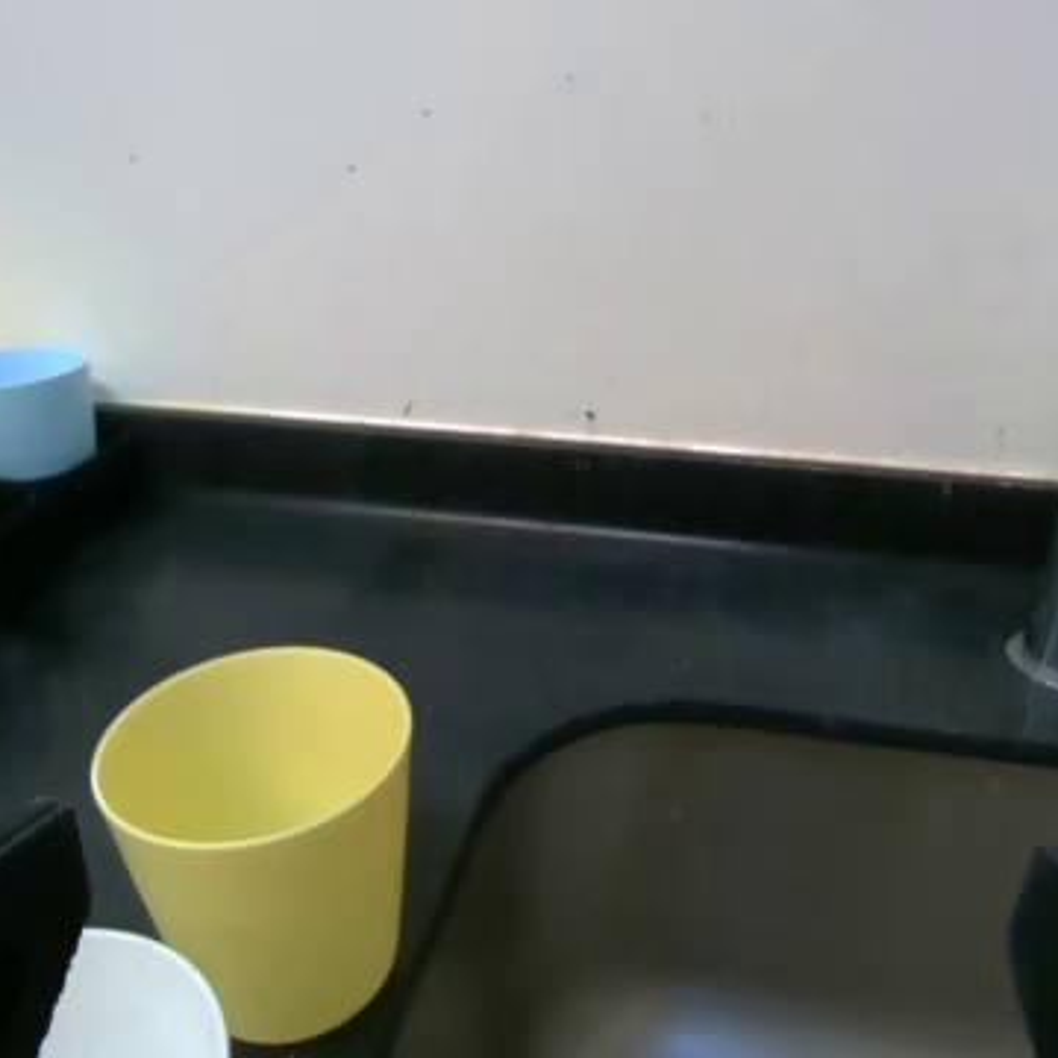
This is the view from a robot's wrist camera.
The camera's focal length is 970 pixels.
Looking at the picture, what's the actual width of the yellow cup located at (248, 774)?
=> approx. 6.9 centimeters
